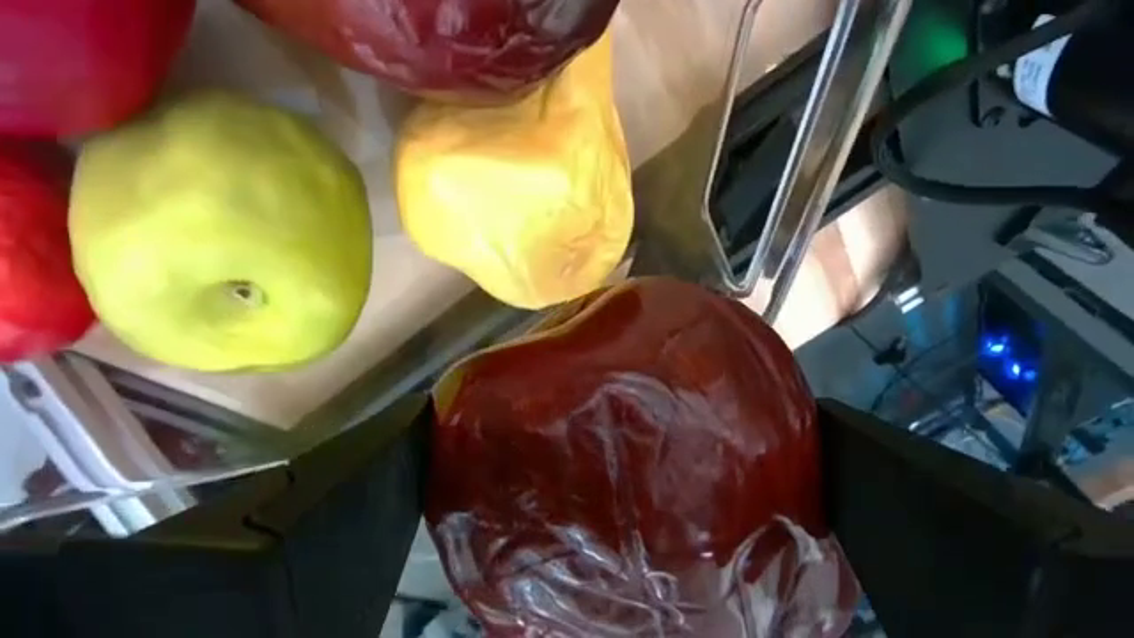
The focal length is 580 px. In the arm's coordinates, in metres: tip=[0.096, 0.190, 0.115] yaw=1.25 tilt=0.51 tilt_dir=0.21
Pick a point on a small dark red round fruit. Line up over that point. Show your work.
Small dark red round fruit: at (45, 307)
Spot straight below the gripper: (624, 418)
Offset right in the picture ≈ -0.129 m
Offset up in the picture ≈ -0.011 m (measured parallel to the ground, though from here the point appears above the landing spot)
Picture right, in the arm's axes = (cos(yaw), sin(yaw)) = (cos(1.25), sin(1.25)) = (0.315, 0.949)
Picture up, in the arm's axes = (-sin(yaw), cos(yaw)) = (-0.949, 0.315)
Move = offset right × picture right + offset up × picture up = -0.129 × (0.315, 0.949) + (-0.011) × (-0.949, 0.315) = (-0.030, -0.126) m
Target = tip + move = (0.096, 0.190) + (-0.030, -0.126) = (0.066, 0.064) m
Length of the move = √((-0.030)² + (-0.126)²) = 0.130 m
Lined up before moving (within 0.02 m)? 0.130 ≥ 0.02, so no
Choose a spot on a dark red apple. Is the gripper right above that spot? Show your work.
Dark red apple: at (89, 50)
Spot straight below the gripper: (624, 418)
Offset right in the picture ≈ -0.087 m
Offset up in the picture ≈ 0.048 m
Picture right, in the arm's axes = (cos(yaw), sin(yaw)) = (cos(1.25), sin(1.25)) = (0.315, 0.949)
Picture up, in the arm's axes = (-sin(yaw), cos(yaw)) = (-0.949, 0.315)
Move = offset right × picture right + offset up × picture up = -0.087 × (0.315, 0.949) + 0.048 × (-0.949, 0.315) = (-0.073, -0.067) m
Target = tip + move = (0.096, 0.190) + (-0.073, -0.067) = (0.023, 0.123) m
Length of the move = √((-0.073)² + (-0.067)²) = 0.099 m
Lined up (within 0.02 m)? 0.099 ≥ 0.02, so no
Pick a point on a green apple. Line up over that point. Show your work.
Green apple: at (222, 240)
Spot straight below the gripper: (624, 418)
Offset right in the picture ≈ -0.075 m
Offset up in the picture ≈ 0.011 m
Picture right, in the arm's axes = (cos(yaw), sin(yaw)) = (cos(1.25), sin(1.25)) = (0.315, 0.949)
Picture up, in the arm's axes = (-sin(yaw), cos(yaw)) = (-0.949, 0.315)
Move = offset right × picture right + offset up × picture up = -0.075 × (0.315, 0.949) + 0.011 × (-0.949, 0.315) = (-0.034, -0.068) m
Target = tip + move = (0.096, 0.190) + (-0.034, -0.068) = (0.062, 0.122) m
Length of the move = √((-0.034)² + (-0.068)²) = 0.076 m
Lined up before moving (within 0.02 m)? 0.076 ≥ 0.02, so no
